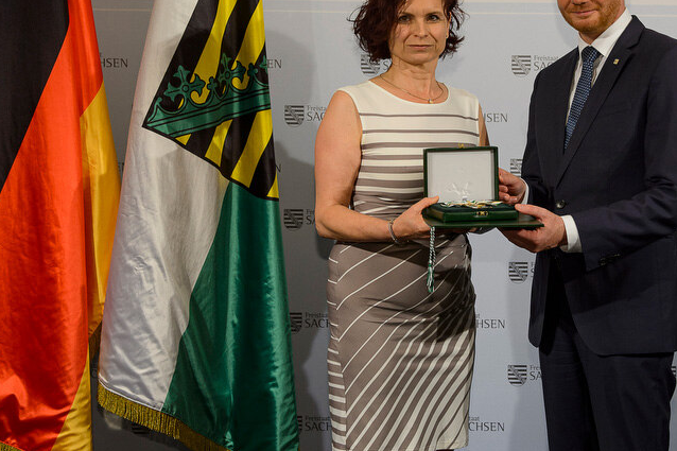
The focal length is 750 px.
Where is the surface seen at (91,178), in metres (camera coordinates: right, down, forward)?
(-0.73, -0.14, 2.18)

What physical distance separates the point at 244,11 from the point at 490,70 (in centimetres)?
114

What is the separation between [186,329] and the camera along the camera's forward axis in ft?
7.04

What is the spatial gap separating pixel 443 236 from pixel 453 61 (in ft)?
3.56

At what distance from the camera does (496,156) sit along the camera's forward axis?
194 cm

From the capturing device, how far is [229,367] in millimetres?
2208

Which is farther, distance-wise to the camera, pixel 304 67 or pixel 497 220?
pixel 304 67

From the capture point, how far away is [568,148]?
1.98 meters

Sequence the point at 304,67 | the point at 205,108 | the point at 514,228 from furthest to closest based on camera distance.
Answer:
the point at 304,67 > the point at 205,108 > the point at 514,228

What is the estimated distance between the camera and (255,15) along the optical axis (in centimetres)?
220

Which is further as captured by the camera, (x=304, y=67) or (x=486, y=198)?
(x=304, y=67)

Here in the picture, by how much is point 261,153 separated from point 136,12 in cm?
95

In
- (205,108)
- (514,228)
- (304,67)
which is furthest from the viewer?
(304,67)

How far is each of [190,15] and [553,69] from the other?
107 cm

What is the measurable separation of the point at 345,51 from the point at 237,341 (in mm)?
1233

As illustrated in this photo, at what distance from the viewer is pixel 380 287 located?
6.77 feet

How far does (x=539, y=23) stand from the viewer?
291 cm

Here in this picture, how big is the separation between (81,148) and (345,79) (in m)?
1.13

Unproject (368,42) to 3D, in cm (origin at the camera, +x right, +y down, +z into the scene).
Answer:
(9, -54, 220)

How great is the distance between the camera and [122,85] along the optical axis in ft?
9.10

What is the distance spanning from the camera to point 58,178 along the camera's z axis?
207 centimetres

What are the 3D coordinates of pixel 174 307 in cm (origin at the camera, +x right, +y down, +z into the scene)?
(-46, 23, 212)

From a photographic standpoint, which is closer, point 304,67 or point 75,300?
point 75,300
